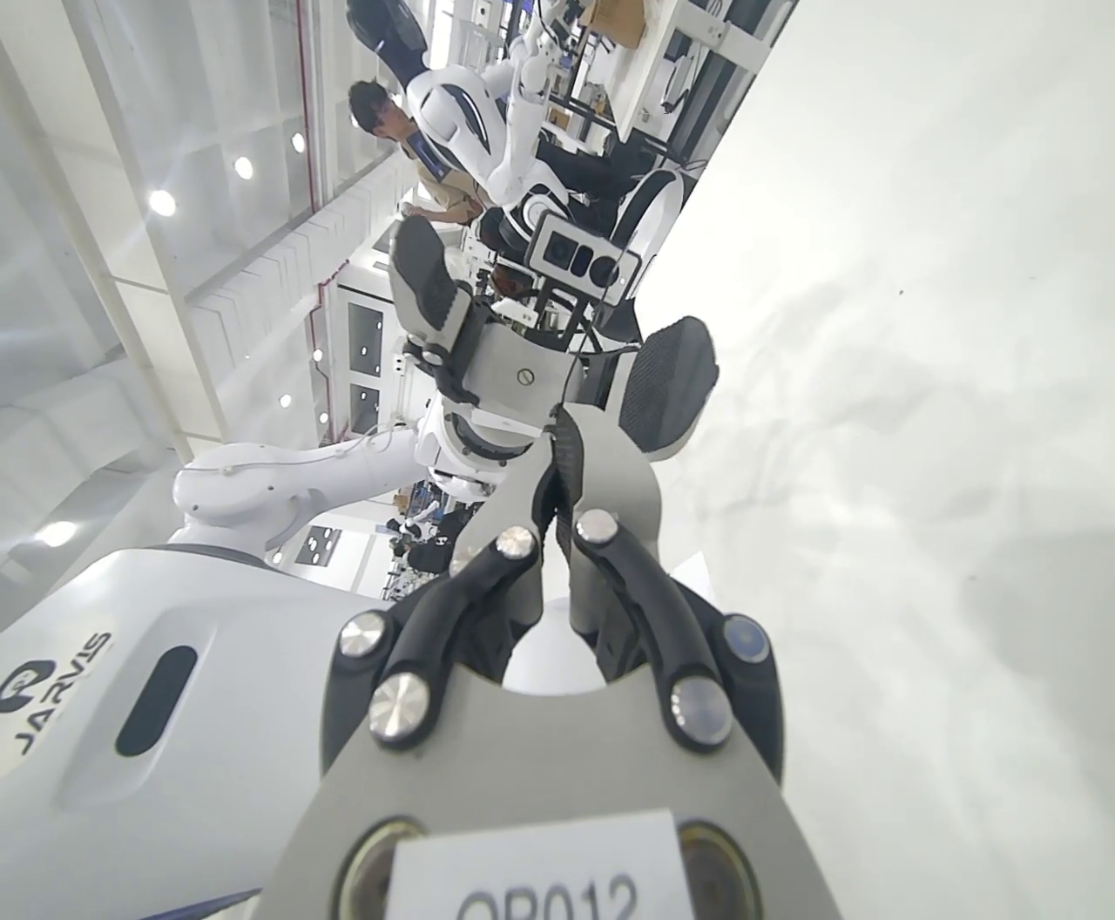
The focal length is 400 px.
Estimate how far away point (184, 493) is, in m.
0.433
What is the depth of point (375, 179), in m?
5.145
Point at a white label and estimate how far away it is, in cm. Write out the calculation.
Position in the image: (617, 867)
Endpoints: (394, 865), (682, 865)
Size in pixels = 682 - 394 = 288 px
Real size ≈ 3.3 cm
Depth = focal length × real size / size in pixels = 400 × 3.3 / 288 = 4.6 cm
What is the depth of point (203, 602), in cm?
33.5
